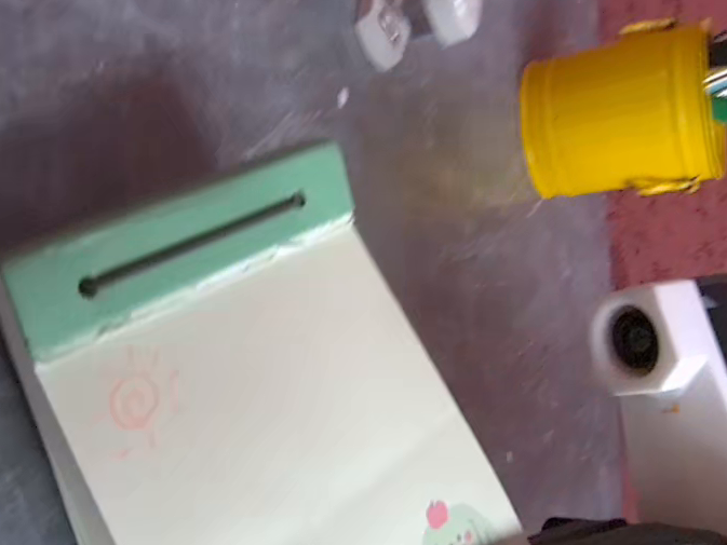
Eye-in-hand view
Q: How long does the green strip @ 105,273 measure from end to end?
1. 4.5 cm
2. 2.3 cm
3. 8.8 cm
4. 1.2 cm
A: 3.
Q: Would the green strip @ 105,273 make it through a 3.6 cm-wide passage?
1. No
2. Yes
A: 2.
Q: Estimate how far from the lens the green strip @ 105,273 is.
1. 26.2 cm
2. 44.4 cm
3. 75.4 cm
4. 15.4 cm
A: 4.
